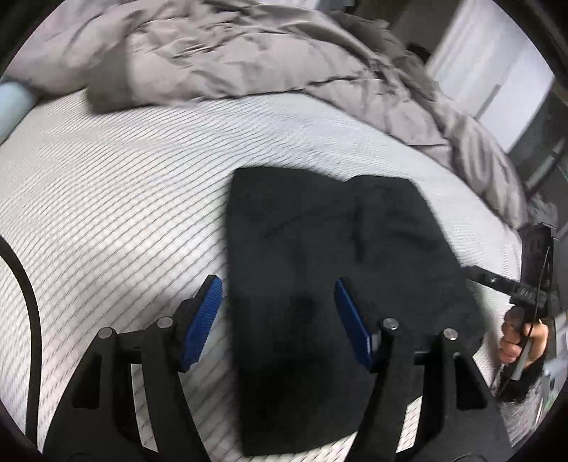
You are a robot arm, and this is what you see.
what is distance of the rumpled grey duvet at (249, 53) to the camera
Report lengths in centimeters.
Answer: 34.3cm
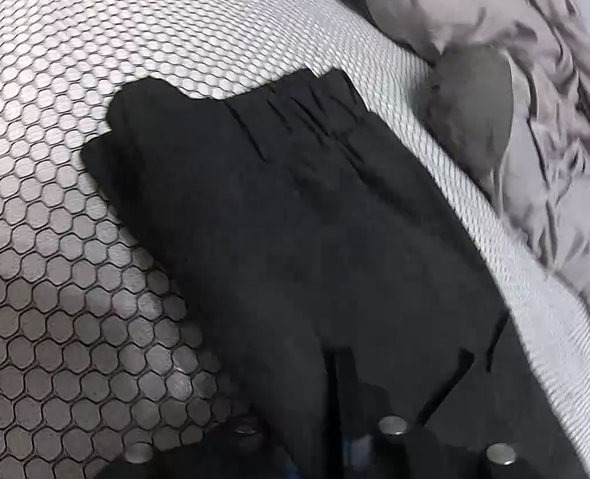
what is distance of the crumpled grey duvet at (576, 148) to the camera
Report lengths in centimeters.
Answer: 34.3cm
